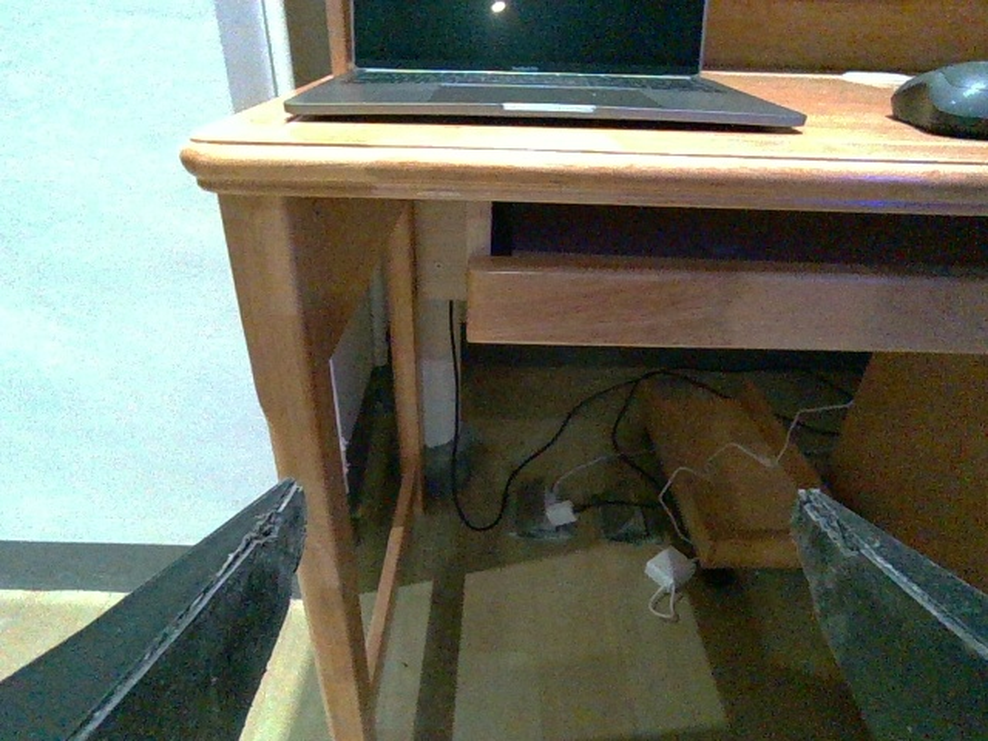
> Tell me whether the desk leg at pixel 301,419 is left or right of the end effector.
left
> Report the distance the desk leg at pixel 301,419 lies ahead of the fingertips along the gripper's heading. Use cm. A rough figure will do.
25 cm
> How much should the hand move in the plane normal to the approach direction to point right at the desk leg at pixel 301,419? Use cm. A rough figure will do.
13 cm to the left, 15 cm down
